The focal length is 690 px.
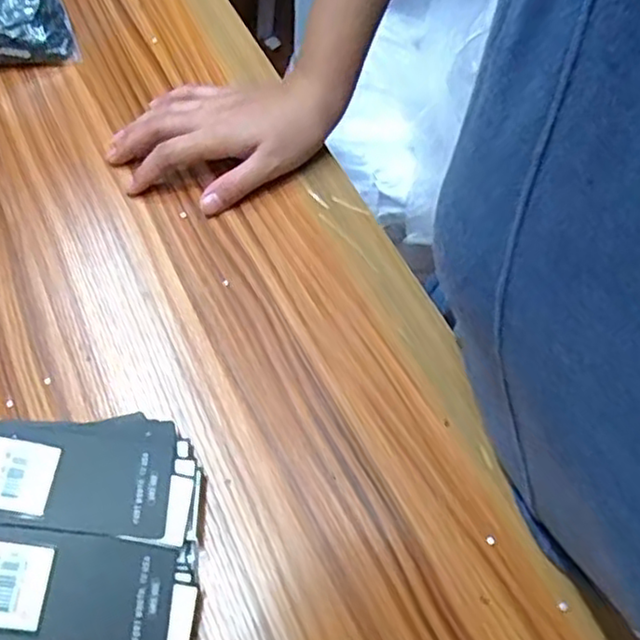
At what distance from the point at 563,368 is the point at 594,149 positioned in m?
0.07

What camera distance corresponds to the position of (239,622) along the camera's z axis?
338 millimetres

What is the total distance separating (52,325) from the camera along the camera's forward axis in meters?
0.41

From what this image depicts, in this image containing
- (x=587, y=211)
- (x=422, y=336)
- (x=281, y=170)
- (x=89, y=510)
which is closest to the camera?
(x=587, y=211)

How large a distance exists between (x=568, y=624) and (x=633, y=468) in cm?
15.2

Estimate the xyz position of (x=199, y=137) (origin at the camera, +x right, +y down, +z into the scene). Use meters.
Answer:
(-0.079, -0.120, 0.441)

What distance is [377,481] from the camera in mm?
372

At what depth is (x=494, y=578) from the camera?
350 mm

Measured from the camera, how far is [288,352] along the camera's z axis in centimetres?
40.1

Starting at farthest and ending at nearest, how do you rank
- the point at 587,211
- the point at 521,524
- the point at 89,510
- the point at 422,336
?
1. the point at 422,336
2. the point at 521,524
3. the point at 89,510
4. the point at 587,211

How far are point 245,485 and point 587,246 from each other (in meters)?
0.22

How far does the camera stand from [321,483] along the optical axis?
0.37 meters

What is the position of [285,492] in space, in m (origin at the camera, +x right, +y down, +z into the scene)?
(-0.019, 0.091, 0.367)

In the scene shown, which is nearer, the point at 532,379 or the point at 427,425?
the point at 532,379

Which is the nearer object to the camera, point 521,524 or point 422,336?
point 521,524

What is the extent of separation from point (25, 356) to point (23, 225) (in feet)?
0.31

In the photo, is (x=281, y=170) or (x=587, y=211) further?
(x=281, y=170)

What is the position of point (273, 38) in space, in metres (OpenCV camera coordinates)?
(-0.128, -0.768, 1.830)

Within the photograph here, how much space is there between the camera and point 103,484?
0.34 metres

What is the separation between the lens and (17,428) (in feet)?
1.12

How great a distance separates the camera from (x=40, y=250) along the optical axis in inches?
17.00

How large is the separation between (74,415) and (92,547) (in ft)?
0.29

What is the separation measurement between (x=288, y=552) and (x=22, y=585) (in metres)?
0.13
